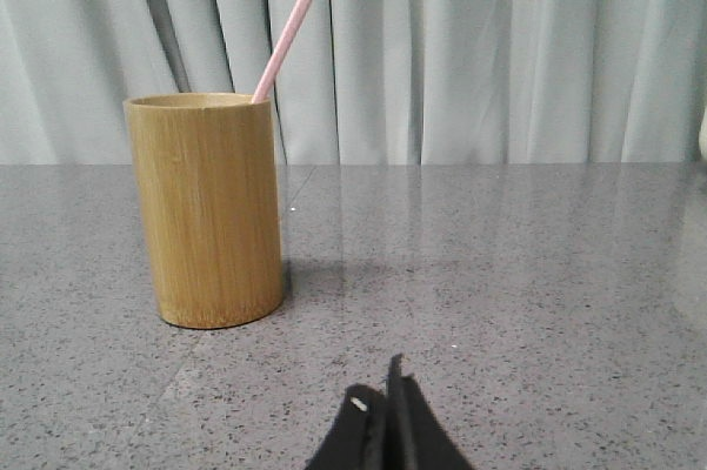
The TCP must translate sideways to align with the pink-white chopstick, by 5.3 cm left.
To face the cup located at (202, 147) head-on, the arm should shift in its camera frame up.
Relative to where the jaws point in the wrist view, the pink-white chopstick is 7.9 cm up.
Counting only the direction the gripper points, the cup is ahead of the jaw tips by 21.3 cm.
The gripper's remaining advance to be level with the pink-white chopstick is 26.0 cm.
